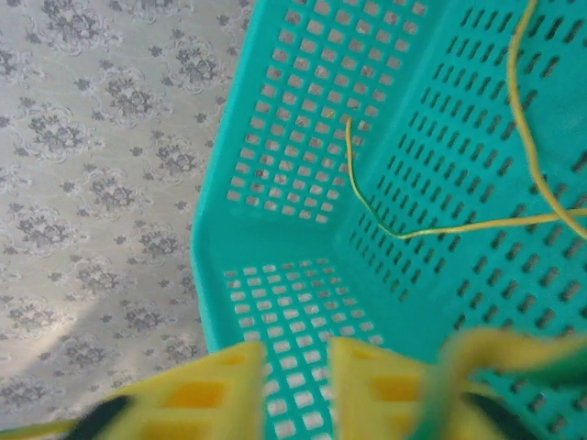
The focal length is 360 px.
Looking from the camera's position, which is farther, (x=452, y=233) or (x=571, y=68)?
(x=452, y=233)

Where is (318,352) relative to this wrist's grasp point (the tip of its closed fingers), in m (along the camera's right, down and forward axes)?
(0.012, 0.037, 0.103)

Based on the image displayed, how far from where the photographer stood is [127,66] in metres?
0.394

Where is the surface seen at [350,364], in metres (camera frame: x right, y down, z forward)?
(0.012, 0.030, 0.075)

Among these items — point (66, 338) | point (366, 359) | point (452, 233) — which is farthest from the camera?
point (66, 338)

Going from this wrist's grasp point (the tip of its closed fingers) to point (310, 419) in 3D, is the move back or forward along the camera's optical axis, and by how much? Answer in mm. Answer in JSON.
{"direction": "forward", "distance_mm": 72}

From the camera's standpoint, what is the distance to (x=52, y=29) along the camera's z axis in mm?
356

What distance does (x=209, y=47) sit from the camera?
16.64 inches

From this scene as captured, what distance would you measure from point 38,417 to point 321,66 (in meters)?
0.586

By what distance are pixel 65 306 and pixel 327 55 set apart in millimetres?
448

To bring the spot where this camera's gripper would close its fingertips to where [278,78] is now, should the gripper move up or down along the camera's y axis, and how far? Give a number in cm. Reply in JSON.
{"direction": "up", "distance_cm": 11.6}

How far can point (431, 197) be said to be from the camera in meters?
0.208

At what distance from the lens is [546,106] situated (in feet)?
0.523

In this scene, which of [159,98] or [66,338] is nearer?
[159,98]

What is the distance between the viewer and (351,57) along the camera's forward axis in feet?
0.678

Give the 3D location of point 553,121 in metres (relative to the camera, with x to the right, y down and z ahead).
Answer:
(0.114, -0.044, 0.156)

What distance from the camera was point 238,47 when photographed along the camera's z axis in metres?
0.437

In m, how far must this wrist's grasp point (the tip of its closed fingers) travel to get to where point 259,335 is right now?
0.115

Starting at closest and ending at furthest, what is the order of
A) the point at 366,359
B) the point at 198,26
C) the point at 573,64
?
the point at 366,359, the point at 573,64, the point at 198,26

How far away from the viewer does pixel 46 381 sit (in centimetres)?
47.5

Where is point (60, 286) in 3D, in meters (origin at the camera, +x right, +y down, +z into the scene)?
(-0.292, 0.082, 0.441)

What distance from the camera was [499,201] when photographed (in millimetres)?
173

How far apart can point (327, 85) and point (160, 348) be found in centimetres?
47.4

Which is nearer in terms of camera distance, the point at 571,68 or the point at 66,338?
the point at 571,68

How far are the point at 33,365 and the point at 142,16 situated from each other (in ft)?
1.482

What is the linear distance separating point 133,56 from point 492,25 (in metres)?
0.358

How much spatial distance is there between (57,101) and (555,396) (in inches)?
18.56
